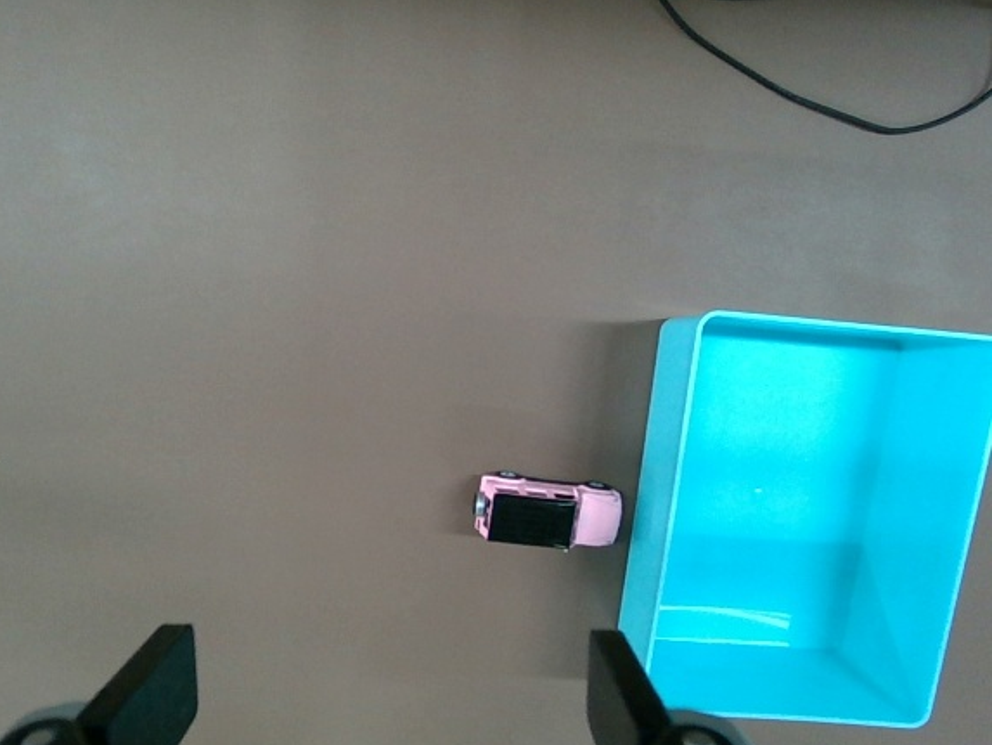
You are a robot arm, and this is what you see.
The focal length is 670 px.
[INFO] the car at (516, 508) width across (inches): 2.3
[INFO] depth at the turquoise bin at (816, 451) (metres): 0.601
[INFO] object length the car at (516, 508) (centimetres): 12.8
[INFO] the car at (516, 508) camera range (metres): 0.553
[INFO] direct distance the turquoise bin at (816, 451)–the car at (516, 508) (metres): 0.284
